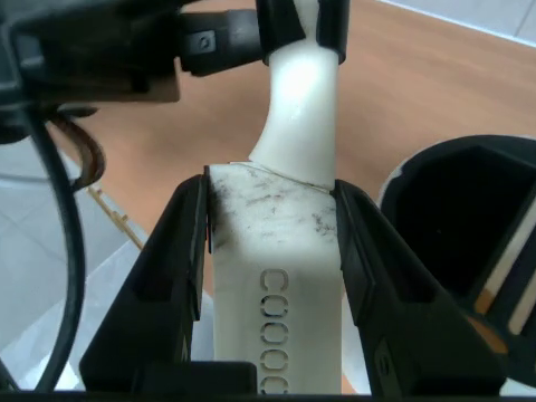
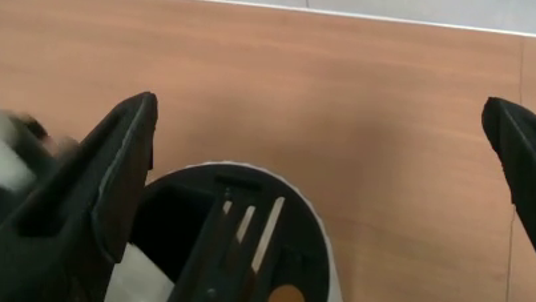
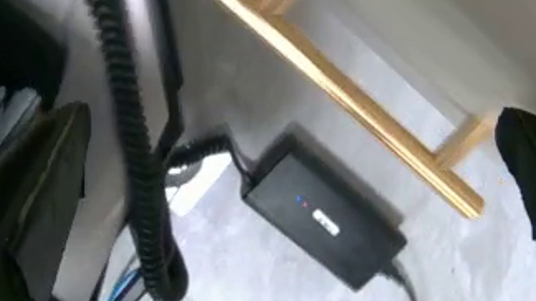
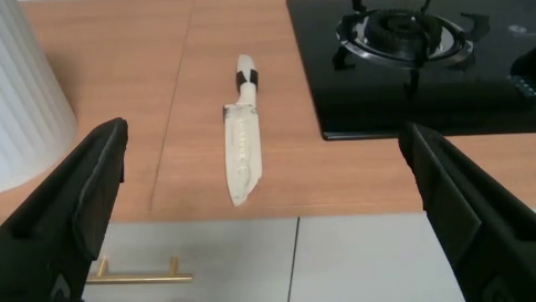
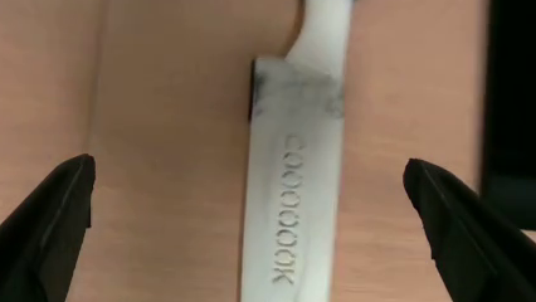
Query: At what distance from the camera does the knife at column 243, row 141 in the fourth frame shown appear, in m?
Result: Roughly 0.408 m.
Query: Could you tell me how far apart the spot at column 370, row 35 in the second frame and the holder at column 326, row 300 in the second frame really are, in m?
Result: Roughly 0.491 m.
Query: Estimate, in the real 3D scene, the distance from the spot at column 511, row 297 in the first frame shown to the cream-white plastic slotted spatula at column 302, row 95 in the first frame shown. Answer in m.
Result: Roughly 0.138 m.
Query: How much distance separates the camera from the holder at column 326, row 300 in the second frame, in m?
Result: Roughly 0.218 m.
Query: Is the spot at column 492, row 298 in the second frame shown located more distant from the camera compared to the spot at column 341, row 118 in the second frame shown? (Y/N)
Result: N.
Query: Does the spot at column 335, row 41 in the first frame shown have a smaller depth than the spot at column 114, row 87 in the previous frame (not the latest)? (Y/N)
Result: Y.
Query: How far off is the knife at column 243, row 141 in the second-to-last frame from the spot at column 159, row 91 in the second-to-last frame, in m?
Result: Roughly 0.159 m.
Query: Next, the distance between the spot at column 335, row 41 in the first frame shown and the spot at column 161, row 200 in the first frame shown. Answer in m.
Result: Roughly 0.382 m.
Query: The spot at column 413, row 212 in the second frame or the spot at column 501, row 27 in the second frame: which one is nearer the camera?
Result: The spot at column 413, row 212 in the second frame.
